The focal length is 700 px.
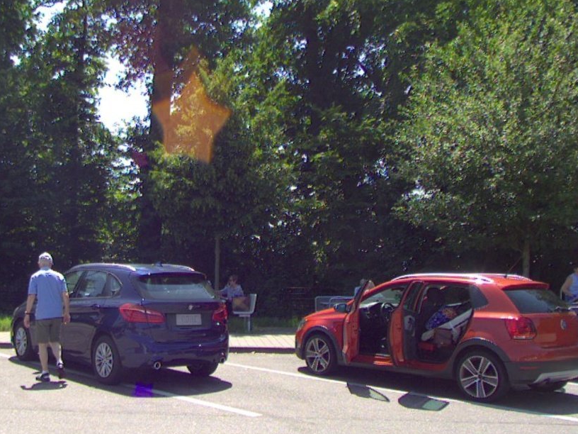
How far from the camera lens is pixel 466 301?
9.53m

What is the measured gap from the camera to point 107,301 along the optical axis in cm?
902

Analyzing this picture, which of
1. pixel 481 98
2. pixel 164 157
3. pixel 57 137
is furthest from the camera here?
pixel 57 137

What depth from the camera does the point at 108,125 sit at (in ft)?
86.0

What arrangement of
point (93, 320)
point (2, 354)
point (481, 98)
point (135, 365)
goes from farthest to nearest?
point (481, 98) → point (2, 354) → point (93, 320) → point (135, 365)

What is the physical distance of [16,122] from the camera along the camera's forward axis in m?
27.0

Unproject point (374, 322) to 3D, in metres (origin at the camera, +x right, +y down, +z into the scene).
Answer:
(1.15, 1.42, 10.28)

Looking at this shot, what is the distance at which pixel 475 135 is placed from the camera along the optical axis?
1825 centimetres

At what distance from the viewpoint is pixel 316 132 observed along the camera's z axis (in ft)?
107

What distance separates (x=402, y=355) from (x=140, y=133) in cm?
2199

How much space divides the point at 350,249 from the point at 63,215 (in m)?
11.1

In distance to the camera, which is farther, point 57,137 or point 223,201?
point 57,137

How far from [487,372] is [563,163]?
407 inches

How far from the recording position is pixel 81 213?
85.9 ft

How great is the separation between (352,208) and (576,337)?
1653 centimetres

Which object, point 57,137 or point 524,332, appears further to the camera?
point 57,137

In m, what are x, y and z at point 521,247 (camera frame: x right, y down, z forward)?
(6.99, 0.94, 23.80)

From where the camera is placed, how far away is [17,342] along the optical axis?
35.7ft

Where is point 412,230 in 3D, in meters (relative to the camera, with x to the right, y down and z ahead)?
(4.12, 0.50, 25.81)

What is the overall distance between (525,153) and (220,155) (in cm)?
697

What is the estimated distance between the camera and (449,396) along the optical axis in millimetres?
8934

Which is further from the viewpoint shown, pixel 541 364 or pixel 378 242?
pixel 378 242

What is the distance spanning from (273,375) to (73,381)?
9.58 feet
